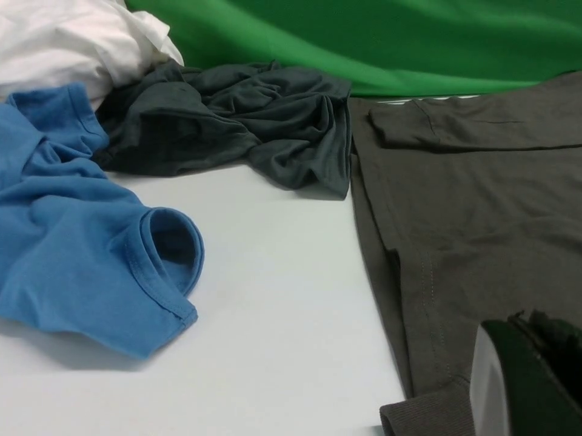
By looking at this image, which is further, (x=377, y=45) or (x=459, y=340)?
(x=377, y=45)

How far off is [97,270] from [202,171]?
208mm

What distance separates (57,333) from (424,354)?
0.747 ft

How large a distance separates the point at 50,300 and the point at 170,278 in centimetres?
7.2

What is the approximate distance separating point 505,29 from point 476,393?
24.34 inches

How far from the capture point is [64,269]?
342 millimetres

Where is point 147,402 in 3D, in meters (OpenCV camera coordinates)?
(-0.078, 0.101, 0.303)

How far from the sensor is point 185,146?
1.740 ft

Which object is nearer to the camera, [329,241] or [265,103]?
[329,241]

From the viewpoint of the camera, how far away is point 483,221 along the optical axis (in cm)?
42.1

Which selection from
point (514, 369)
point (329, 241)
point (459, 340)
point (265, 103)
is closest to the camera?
point (514, 369)

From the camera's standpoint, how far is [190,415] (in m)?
0.29

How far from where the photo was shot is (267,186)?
50.3 cm

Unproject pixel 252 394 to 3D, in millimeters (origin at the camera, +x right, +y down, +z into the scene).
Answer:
(-21, 98, 303)

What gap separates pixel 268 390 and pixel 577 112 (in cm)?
48.4

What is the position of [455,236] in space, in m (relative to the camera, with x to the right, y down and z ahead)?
(0.123, 0.014, 0.404)

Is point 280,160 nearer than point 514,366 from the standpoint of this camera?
No

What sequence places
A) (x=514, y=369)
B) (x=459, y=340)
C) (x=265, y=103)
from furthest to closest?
(x=265, y=103) > (x=459, y=340) > (x=514, y=369)

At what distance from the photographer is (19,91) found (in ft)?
1.68

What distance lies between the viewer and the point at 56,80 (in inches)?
20.66

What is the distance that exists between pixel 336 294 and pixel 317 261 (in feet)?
0.13

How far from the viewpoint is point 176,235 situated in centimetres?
39.8

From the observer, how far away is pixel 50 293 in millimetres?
342
